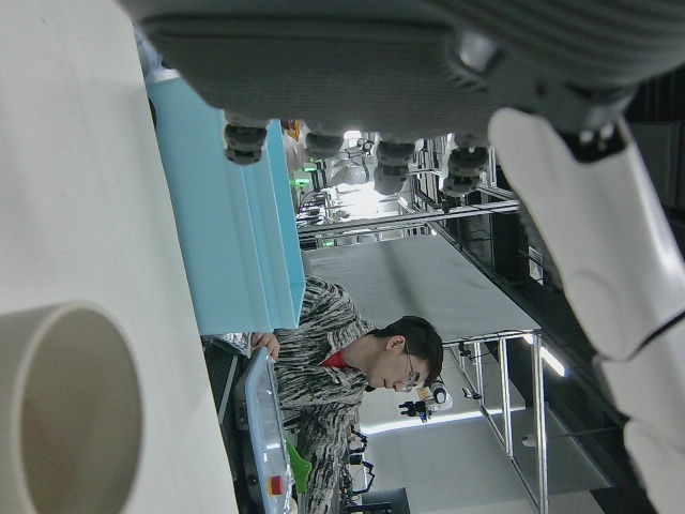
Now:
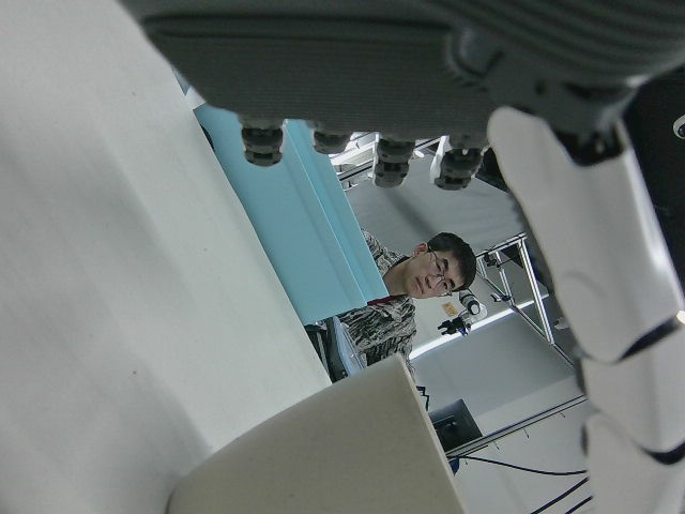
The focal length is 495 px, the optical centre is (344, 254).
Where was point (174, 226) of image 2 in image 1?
[23, 152]
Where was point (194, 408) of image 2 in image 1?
out of view
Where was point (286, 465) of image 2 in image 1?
out of view
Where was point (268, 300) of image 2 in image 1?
[150, 285]
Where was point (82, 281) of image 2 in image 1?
out of view
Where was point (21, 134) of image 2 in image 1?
out of view
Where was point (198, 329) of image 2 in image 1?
out of view
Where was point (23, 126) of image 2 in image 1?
out of view
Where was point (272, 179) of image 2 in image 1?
[207, 172]
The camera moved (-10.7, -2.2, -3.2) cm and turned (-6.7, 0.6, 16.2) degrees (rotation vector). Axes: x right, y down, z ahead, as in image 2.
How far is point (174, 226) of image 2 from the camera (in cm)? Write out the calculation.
Match in image 1: (23, 152)
Lens distortion: small
Without the rotation = (23, 152) rotated by (6.7, -0.6, -16.2) degrees = (-15, 188)
Parallax in x = -15 - 174 = -189 px
Pixels from centre = -15 - 344 = -359 px
Depth = (focal length · move right - pixels from centre · move ahead) / parallax = (495 · (-10.7) - (-359) · (-3.2)) / (-189) = (-5296.5 - 1148.8) / (-189) = -6445.3 / (-189) = 34.1 cm
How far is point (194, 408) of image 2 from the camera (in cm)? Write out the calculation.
Match in image 1: out of view, so can't triangulate
Depth ≈ 25.2 cm
